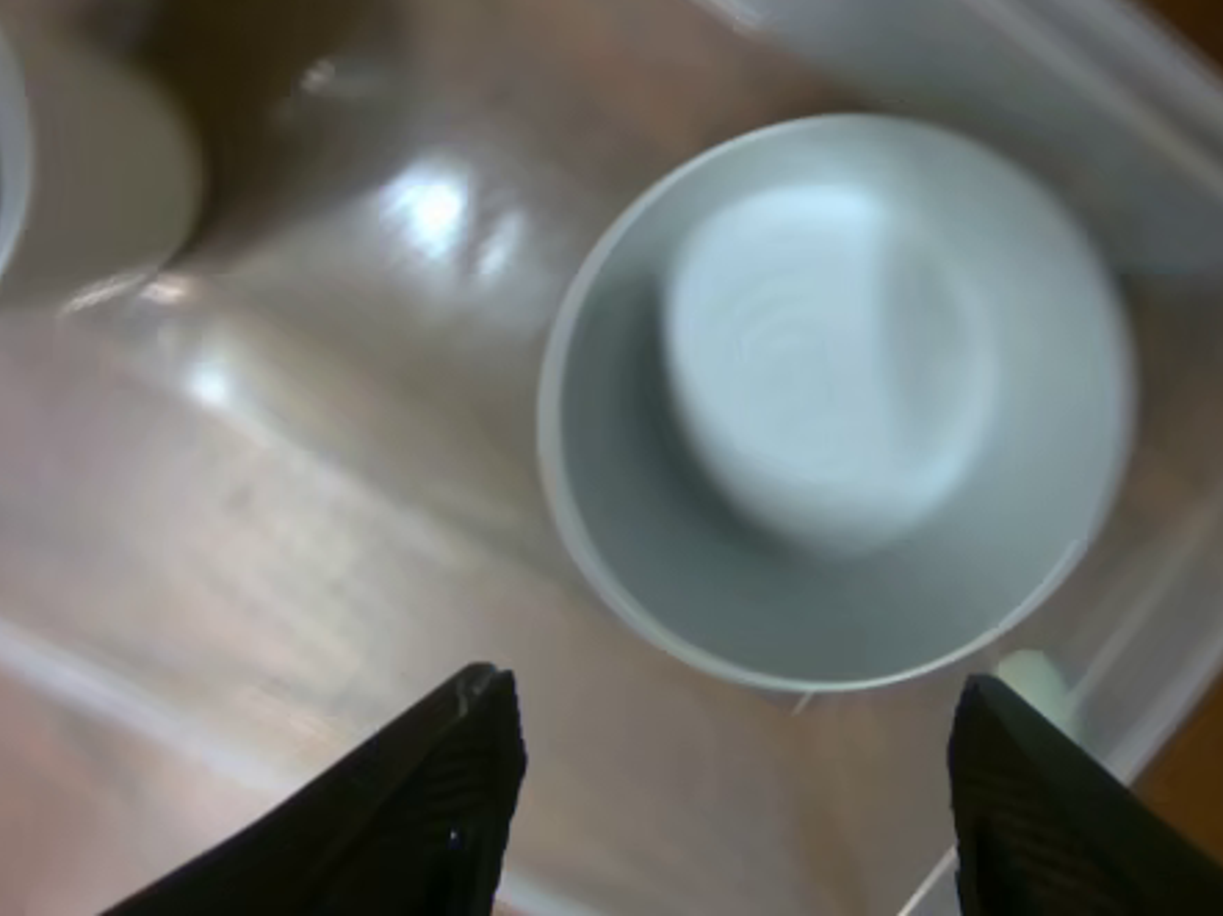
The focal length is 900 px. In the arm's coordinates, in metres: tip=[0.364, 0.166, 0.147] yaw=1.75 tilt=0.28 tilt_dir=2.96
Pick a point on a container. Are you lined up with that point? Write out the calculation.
Container: at (244, 574)
Going straight down, the gripper lands at: (674, 462)
Error right in the image ≈ -0.119 m
Error up in the image ≈ -0.036 m
Image right, in the arm's axes = (cos(yaw), sin(yaw)) = (cos(1.75), sin(1.75)) = (-0.178, 0.984)
Image up, in the arm's axes = (-sin(yaw), cos(yaw)) = (-0.984, -0.178)
Move = error right × image right + error up × image up = -0.119 × (-0.178, 0.984) + (-0.036) × (-0.984, -0.178) = (0.057, -0.111) m
New position = tip + move = (0.364, 0.166) + (0.057, -0.111) = (0.421, 0.055) m
Distance to move = √(0.057² + (-0.111)²) = 0.125 m
Lined up (within 0.02 m)? 0.125 ≥ 0.02, so no
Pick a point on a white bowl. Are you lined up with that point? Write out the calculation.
White bowl: at (792, 624)
Going straight down, the gripper lands at: (674, 462)
Error right in the image ≈ 0.027 m
Error up in the image ≈ -0.034 m
Image right, in the arm's axes = (cos(yaw), sin(yaw)) = (cos(1.75), sin(1.75)) = (-0.178, 0.984)
Image up, in the arm's axes = (-sin(yaw), cos(yaw)) = (-0.984, -0.178)
Move = error right × image right + error up × image up = 0.027 × (-0.178, 0.984) + (-0.034) × (-0.984, -0.178) = (0.029, 0.033) m
New position = tip + move = (0.364, 0.166) + (0.029, 0.033) = (0.393, 0.199) m
Distance to move = √(0.029² + 0.033²) = 0.044 m
Lined up (within 0.02 m)? 0.044 ≥ 0.02, so no
